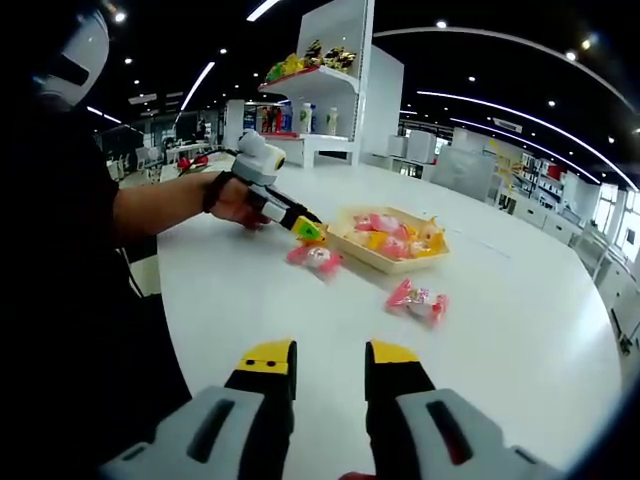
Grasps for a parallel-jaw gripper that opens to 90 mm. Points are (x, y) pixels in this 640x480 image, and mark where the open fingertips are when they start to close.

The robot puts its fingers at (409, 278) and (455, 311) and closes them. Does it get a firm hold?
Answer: No

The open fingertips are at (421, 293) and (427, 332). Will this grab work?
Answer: Yes

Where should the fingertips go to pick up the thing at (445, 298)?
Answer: [[391, 288], [441, 327]]

